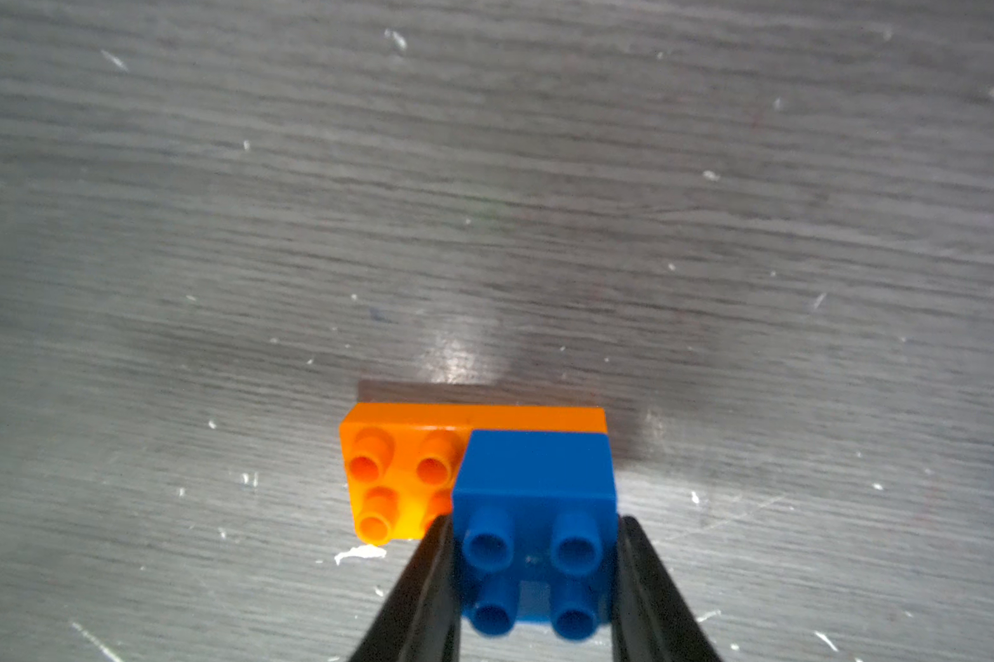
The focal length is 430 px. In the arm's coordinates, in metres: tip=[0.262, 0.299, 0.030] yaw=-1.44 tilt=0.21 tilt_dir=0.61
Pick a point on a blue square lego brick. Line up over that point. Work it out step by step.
Blue square lego brick: at (532, 482)
Where the gripper would land: (554, 535)
Error right in the picture ≈ -0.003 m
Error up in the picture ≈ 0.020 m
Picture right, in the arm's axes = (cos(yaw), sin(yaw)) = (cos(-1.44), sin(-1.44)) = (0.130, -0.991)
Picture up, in the arm's axes = (-sin(yaw), cos(yaw)) = (0.991, 0.130)
Move = error right × picture right + error up × picture up = -0.003 × (0.130, -0.991) + 0.020 × (0.991, 0.130) = (0.019, 0.006) m
Goal = tip + move = (0.262, 0.299) + (0.019, 0.006) = (0.281, 0.305) m
Length of the move = √(0.019² + 0.006²) = 0.01992 m
Lined up before the move (within 0.02 m)? 0.01992 < 0.02, so yes
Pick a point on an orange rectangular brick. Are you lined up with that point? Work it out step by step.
Orange rectangular brick: at (399, 469)
Where the gripper would land: (554, 535)
Error right in the picture ≈ -0.036 m
Error up in the picture ≈ 0.011 m
Picture right, in the arm's axes = (cos(yaw), sin(yaw)) = (cos(-1.44), sin(-1.44)) = (0.130, -0.991)
Picture up, in the arm's axes = (-sin(yaw), cos(yaw)) = (0.991, 0.130)
Move = error right × picture right + error up × picture up = -0.036 × (0.130, -0.991) + 0.011 × (0.991, 0.130) = (0.006, 0.037) m
Goal = tip + move = (0.262, 0.299) + (0.006, 0.037) = (0.268, 0.336) m
Length of the move = √(0.006² + 0.037²) = 0.037 m
Lined up (within 0.02 m)? 0.037 ≥ 0.02, so no
